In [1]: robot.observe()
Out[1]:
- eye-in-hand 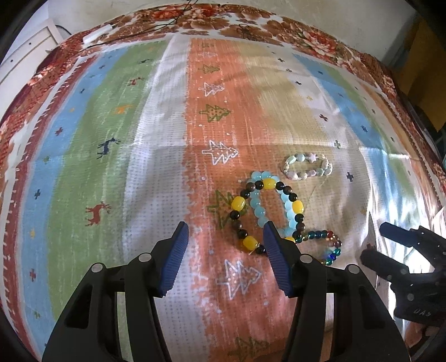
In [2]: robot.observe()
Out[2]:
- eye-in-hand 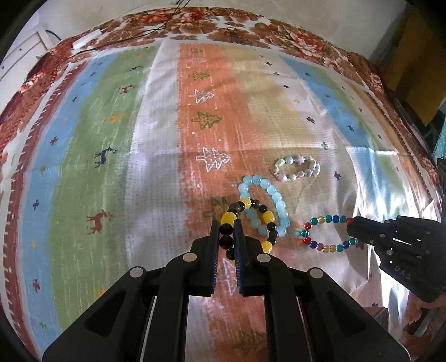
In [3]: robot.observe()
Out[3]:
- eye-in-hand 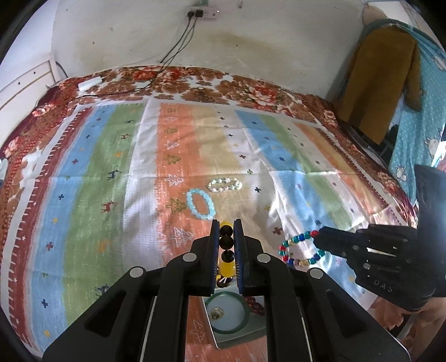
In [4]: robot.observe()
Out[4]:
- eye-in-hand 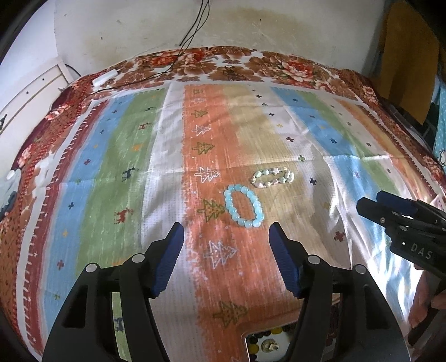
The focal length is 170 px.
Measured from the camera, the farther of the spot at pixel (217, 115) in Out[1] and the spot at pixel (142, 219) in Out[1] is the spot at pixel (217, 115) in Out[1].
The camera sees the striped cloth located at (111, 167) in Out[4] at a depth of 28.6cm.
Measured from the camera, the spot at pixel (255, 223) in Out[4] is 24.0cm away.
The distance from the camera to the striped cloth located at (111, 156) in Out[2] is 18.1cm.
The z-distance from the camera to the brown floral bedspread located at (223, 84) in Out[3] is 83.5cm.
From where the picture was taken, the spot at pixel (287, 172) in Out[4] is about 29.5cm away.
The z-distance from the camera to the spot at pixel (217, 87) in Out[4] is 51.8cm.
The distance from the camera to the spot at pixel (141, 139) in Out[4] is 34.1cm.
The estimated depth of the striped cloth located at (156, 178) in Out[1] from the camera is 16.9cm.
